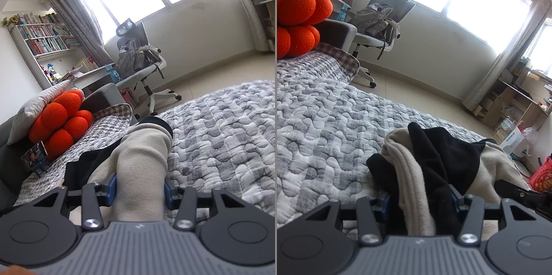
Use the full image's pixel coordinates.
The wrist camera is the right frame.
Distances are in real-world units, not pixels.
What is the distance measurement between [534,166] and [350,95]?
6.595ft

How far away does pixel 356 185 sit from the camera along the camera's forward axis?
15.0cm

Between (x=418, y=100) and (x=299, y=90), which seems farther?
(x=418, y=100)

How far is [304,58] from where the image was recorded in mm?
412

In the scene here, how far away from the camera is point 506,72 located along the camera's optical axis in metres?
2.125

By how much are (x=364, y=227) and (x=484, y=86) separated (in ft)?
8.124

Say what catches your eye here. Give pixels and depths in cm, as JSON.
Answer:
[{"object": "grey quilted bed", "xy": [297, 130], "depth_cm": 15.8}]

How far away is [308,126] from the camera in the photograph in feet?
0.569

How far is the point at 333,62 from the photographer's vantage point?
1.754 feet

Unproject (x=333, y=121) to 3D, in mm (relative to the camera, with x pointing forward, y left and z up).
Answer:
(209, 108, 23)

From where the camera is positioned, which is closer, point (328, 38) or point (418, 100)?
point (328, 38)

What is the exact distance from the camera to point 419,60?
208.6 cm

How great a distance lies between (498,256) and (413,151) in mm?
116

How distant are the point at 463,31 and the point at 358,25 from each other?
1.444 metres

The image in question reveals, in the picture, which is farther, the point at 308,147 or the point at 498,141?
the point at 498,141

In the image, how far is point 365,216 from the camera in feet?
0.242

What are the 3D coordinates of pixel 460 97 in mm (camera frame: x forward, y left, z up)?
(2477, -698, 618)

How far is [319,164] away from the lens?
145mm
